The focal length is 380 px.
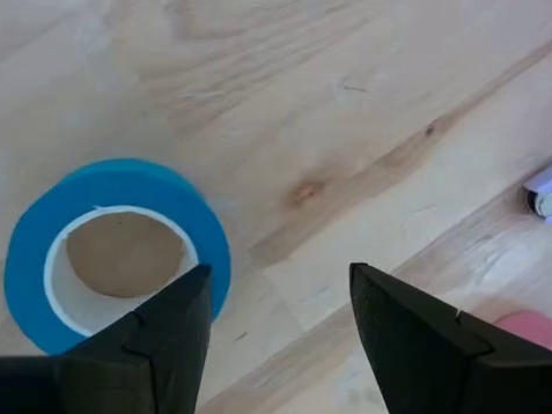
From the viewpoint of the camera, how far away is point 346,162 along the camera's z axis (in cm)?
14.2

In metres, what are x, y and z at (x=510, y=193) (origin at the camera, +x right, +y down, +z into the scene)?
(0.103, -0.006, 0.173)

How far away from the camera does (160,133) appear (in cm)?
11.6

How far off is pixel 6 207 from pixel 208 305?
0.070 m

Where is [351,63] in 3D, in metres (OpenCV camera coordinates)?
(0.026, -0.050, 0.132)

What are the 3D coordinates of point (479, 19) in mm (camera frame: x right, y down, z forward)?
(75, -70, 145)

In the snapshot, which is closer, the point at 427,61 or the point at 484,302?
the point at 427,61

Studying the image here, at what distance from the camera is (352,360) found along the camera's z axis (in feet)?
0.550

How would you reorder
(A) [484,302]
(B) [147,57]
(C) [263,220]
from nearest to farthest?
(B) [147,57] < (C) [263,220] < (A) [484,302]

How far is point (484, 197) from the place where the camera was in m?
0.169

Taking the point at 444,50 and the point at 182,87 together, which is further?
the point at 444,50

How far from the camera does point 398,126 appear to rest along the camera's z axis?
0.145 meters

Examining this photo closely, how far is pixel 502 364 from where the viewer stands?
56 mm

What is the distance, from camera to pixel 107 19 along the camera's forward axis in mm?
104

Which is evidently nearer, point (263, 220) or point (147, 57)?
point (147, 57)

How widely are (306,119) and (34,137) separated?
8.7cm

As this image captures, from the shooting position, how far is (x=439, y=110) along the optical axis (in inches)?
5.88

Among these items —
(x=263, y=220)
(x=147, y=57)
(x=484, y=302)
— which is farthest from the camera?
(x=484, y=302)

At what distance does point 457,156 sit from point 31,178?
156mm

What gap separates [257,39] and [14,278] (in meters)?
0.099

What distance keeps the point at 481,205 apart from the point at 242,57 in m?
0.121

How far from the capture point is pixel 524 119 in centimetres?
16.5

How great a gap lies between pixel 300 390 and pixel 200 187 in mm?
100
